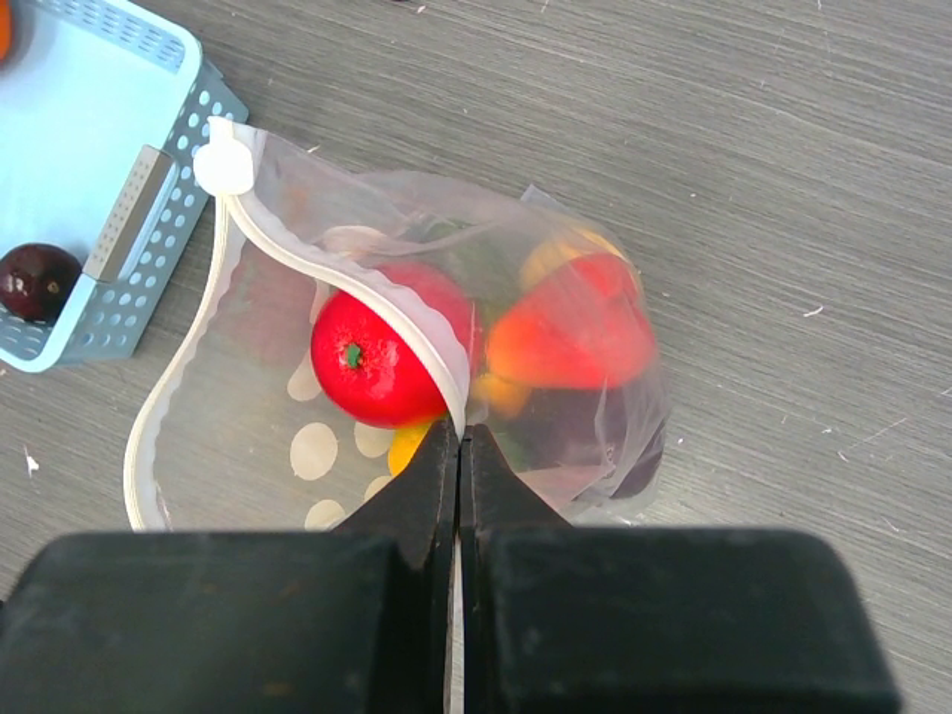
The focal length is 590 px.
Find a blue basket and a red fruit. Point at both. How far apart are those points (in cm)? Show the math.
Blue basket: at (104, 81), depth ≈ 40.7 cm
Red fruit: at (40, 274), depth ≈ 36.7 cm
Difference across the image ≈ 14.3 cm
Depth difference = 40.7 - 36.7 = 4.0 cm
Total distance = sqrt(difference across the image^2 + depth difference^2) = sqrt(14.3^2 + 4.0^2) = 14.8 cm
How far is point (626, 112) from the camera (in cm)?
36.6
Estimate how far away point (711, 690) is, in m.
0.029
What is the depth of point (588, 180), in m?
0.369
